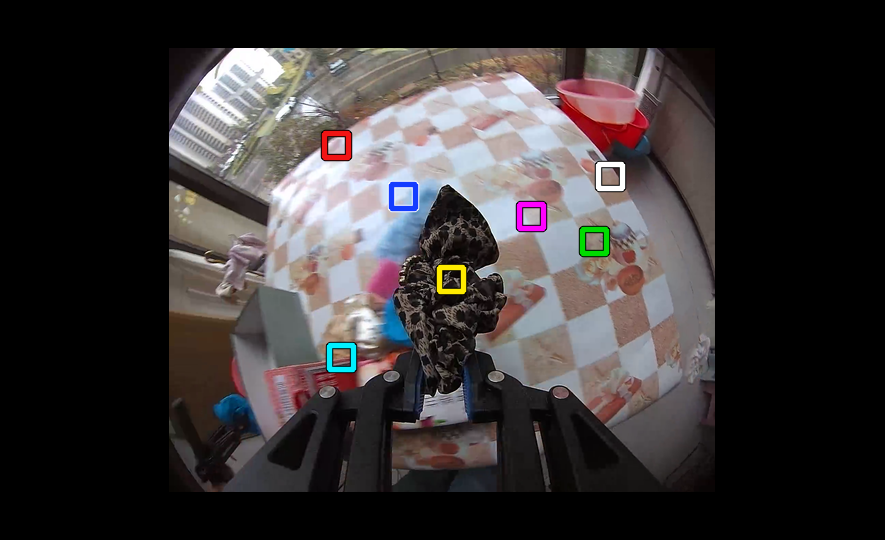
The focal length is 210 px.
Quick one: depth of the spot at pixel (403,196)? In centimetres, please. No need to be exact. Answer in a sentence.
The depth of the spot at pixel (403,196) is 32 centimeters.

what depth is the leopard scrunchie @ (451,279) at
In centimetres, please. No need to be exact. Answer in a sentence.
The leopard scrunchie @ (451,279) is at a depth of 10 centimeters.

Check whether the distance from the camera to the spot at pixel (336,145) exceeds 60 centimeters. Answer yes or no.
No.

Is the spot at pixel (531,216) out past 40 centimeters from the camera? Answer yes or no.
No.

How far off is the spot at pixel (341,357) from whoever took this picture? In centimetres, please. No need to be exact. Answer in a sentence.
Measured from the camera, the spot at pixel (341,357) is 24 centimeters away.

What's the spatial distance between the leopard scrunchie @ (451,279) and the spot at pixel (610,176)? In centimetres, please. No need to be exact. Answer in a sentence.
Measured in 3D, the distance from the leopard scrunchie @ (451,279) to the spot at pixel (610,176) is 35 centimeters.

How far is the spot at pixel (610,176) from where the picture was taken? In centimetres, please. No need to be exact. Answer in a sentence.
Seen from the camera, the spot at pixel (610,176) lies at a depth of 24 centimeters.

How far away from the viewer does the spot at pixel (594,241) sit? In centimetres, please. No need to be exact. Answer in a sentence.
From the lens, the spot at pixel (594,241) is about 23 centimeters away.

